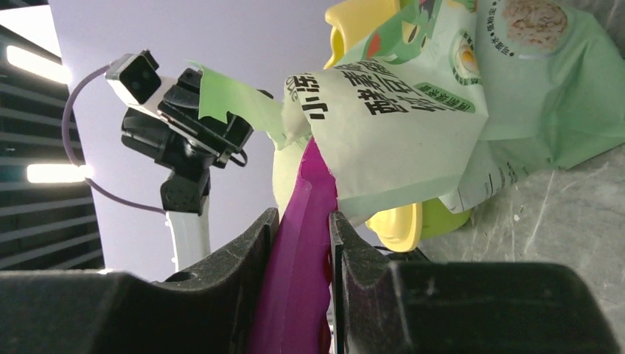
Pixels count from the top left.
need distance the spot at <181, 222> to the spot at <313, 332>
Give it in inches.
Roughly 18.1 in.
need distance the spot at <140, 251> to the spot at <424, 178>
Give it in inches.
Roughly 40.6 in.
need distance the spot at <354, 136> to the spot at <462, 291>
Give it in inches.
Roughly 5.9 in.
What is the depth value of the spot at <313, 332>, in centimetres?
Roughly 9.4 cm.
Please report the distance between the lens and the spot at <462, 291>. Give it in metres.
Roughly 0.033 m.
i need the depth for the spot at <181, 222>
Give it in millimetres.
Roughly 501 mm.
